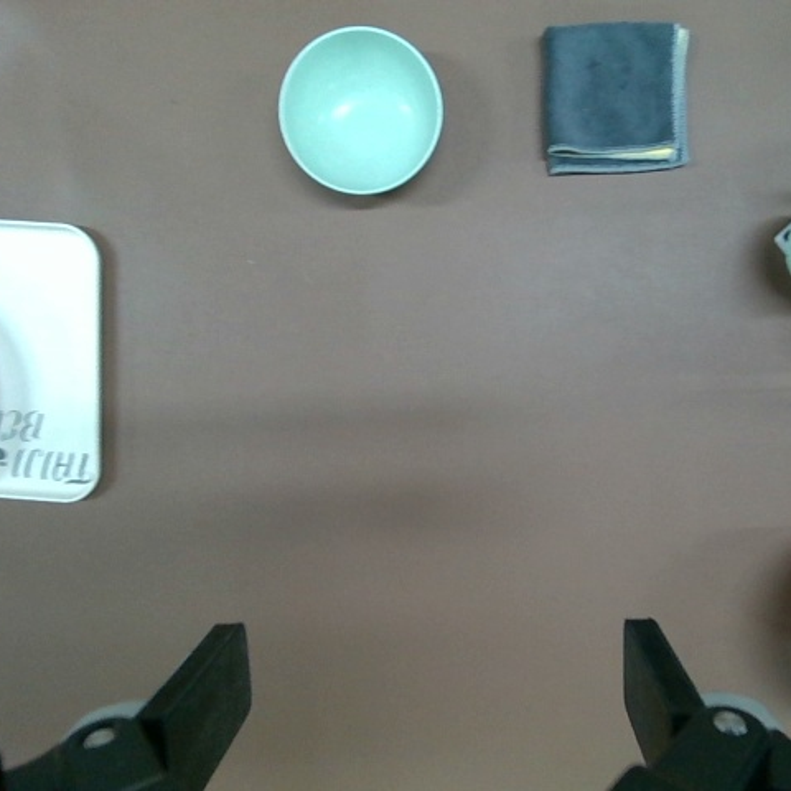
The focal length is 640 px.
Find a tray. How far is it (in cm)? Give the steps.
Position in the image: (23, 279)
Edges: (24, 223), (24, 498)
Apparent size = 498 - 223 = 275 px
True size: about 26.6 cm
Depth = focal length * true size / apparent size = 640 * 26.6 / 275 = 61.9 cm
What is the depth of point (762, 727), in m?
0.104
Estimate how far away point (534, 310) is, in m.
0.589
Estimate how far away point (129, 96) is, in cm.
58.3
